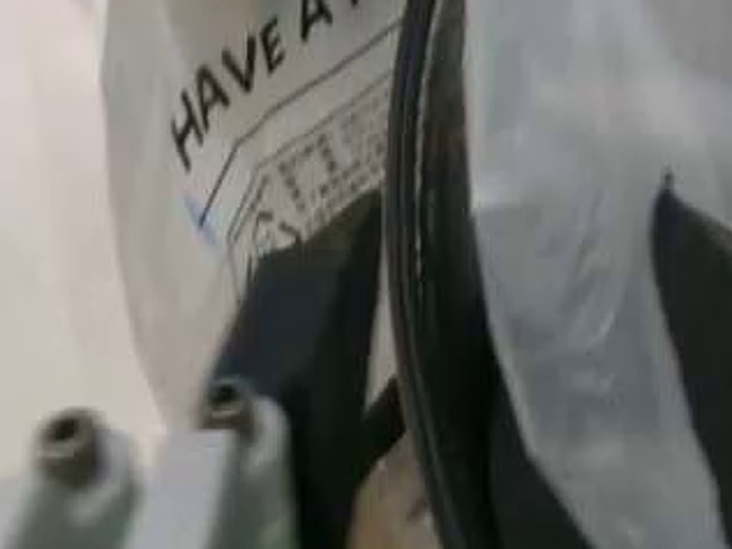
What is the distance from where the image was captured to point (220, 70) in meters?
0.355

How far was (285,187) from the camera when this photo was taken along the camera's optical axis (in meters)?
0.397

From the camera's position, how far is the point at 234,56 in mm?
354

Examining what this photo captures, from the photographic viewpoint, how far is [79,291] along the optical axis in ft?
1.290

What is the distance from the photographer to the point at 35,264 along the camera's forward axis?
37.4cm

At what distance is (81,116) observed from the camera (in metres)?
0.355

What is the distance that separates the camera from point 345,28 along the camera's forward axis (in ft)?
1.217

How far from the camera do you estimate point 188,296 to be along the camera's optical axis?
363 mm

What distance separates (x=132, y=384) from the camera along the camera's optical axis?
17.14 inches

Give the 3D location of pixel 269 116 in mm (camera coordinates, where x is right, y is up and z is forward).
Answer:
(-47, 59, 376)
